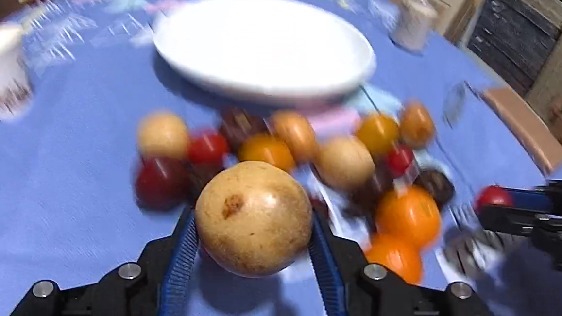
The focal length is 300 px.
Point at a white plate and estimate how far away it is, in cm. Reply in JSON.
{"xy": [260, 48], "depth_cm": 35.3}
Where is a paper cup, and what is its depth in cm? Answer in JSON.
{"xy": [3, 76], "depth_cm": 21.0}
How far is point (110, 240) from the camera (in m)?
0.173
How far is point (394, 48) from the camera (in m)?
0.426
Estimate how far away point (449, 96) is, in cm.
34.0
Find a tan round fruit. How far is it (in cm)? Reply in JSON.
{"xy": [254, 214], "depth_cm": 10.1}
